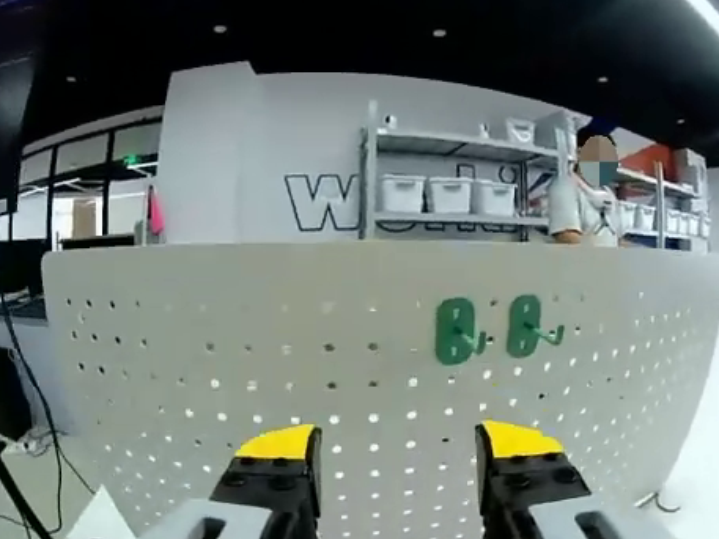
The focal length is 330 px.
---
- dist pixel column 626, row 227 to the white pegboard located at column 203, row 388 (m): 3.3
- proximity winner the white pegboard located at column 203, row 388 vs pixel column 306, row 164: white pegboard located at column 203, row 388
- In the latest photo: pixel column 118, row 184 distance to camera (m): 2.8
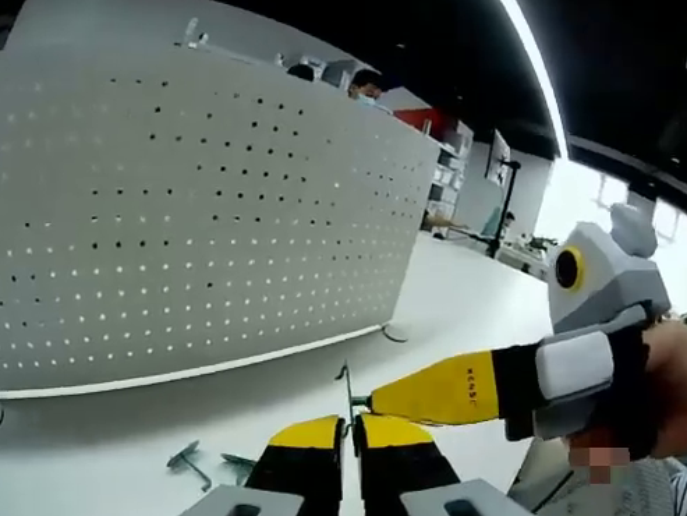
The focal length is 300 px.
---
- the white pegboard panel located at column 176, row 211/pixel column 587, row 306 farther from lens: white pegboard panel located at column 176, row 211
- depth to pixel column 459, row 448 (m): 0.3
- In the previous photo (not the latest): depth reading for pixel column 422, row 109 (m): 2.6
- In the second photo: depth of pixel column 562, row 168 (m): 4.0
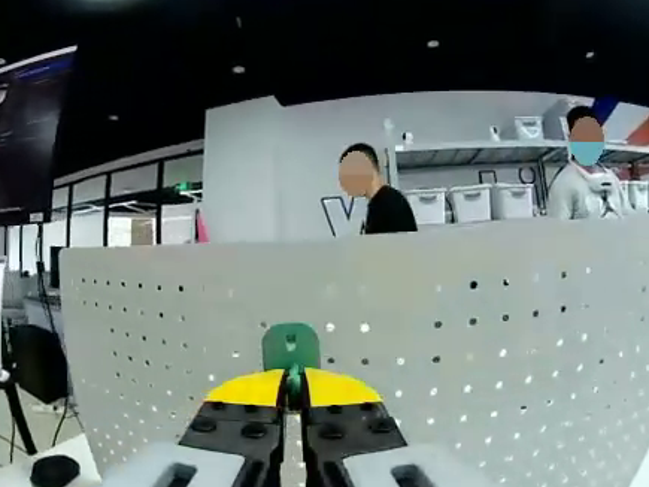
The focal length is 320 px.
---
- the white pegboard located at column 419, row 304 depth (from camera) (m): 0.2
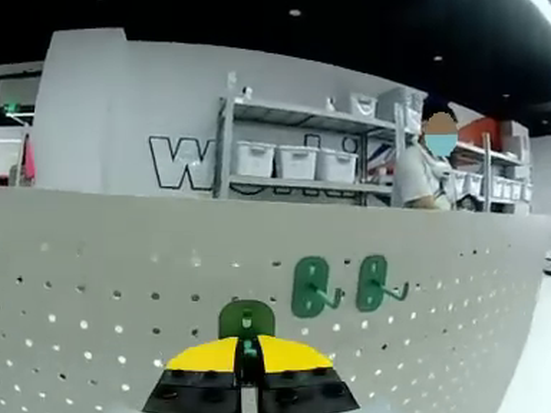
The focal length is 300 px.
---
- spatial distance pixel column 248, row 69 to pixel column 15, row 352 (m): 3.0
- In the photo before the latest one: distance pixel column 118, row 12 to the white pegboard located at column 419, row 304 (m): 2.6
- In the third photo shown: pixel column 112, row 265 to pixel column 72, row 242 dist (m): 5.1
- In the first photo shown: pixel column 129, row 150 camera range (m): 2.8
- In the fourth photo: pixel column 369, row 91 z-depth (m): 3.1
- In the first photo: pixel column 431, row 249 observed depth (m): 0.2
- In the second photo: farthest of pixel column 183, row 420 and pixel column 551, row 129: pixel column 551, row 129
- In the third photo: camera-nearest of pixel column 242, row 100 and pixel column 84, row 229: pixel column 242, row 100
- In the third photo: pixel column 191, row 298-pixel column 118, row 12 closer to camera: pixel column 191, row 298
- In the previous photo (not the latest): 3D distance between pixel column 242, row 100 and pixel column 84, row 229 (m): 3.2
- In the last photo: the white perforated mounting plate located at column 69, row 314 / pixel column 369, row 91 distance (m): 3.5
